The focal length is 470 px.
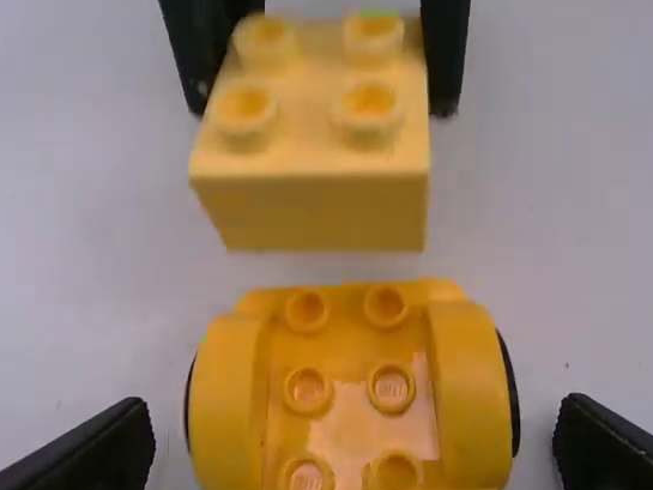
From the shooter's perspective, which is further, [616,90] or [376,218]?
[616,90]

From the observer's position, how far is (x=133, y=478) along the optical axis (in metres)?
0.088

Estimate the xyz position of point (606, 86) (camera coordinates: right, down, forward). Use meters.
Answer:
(0.095, -0.054, 0.153)

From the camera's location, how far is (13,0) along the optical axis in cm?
22.2

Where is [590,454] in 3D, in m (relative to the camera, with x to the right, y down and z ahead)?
(0.047, 0.037, 0.079)

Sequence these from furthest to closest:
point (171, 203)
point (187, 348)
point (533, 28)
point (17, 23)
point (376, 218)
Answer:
point (17, 23)
point (533, 28)
point (171, 203)
point (187, 348)
point (376, 218)

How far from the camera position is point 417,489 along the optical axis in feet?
0.212

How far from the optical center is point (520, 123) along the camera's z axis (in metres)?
0.149

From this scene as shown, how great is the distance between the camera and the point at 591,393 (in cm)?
10.5

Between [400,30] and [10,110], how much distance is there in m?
0.172

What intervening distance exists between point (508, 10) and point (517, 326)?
13.1 cm

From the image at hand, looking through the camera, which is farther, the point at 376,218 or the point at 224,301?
the point at 224,301

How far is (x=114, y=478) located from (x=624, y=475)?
0.084m

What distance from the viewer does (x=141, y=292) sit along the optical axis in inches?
5.27

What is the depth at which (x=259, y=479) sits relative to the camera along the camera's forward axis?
69mm

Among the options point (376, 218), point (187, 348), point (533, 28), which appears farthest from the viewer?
point (533, 28)

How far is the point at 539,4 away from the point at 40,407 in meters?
0.215

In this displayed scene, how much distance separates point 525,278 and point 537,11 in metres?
0.118

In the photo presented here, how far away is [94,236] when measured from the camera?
14.6cm

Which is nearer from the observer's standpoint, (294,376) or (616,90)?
(294,376)

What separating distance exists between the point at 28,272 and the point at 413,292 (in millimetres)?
120

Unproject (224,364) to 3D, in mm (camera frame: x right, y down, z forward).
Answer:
(-15, 18, 72)

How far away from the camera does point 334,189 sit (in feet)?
0.213
